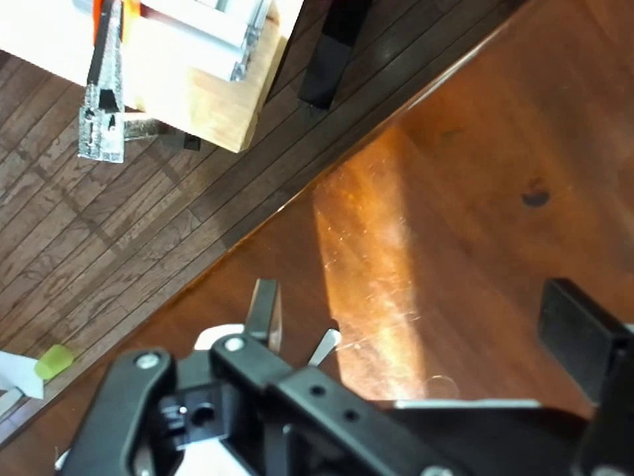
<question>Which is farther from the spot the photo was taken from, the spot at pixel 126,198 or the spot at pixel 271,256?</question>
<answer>The spot at pixel 126,198 is further away.</answer>
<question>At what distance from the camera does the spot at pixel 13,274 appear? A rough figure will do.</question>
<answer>It's about 1.43m away.</answer>
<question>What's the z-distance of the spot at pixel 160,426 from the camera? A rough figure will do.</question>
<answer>That's 0.09m.</answer>
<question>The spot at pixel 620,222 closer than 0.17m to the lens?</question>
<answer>No.</answer>
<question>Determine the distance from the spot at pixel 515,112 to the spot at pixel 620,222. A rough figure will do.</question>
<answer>About 0.12m, straight-line.</answer>
